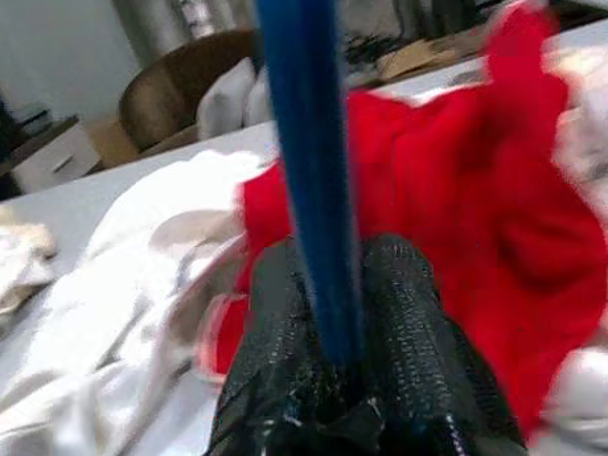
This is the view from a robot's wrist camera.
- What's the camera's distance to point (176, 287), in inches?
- 16.1 inches
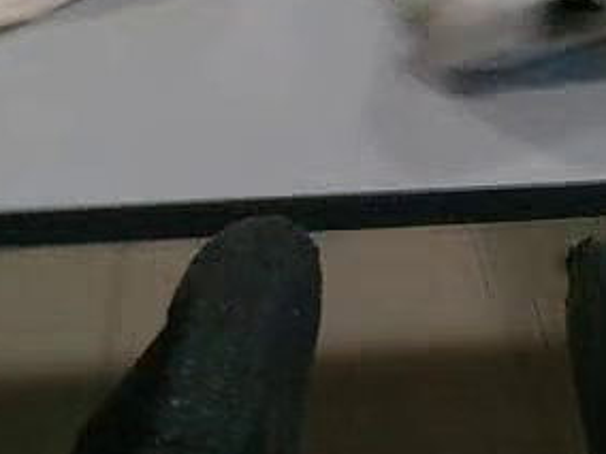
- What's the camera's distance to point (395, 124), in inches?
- 12.6 inches
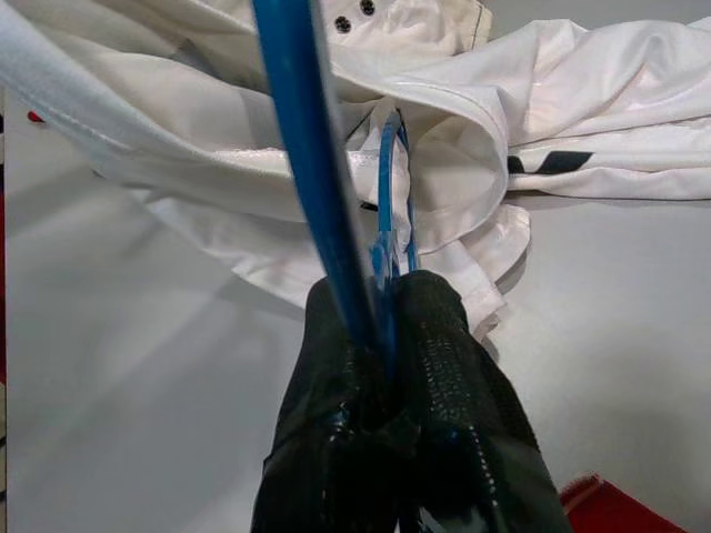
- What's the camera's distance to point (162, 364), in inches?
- 8.1 inches
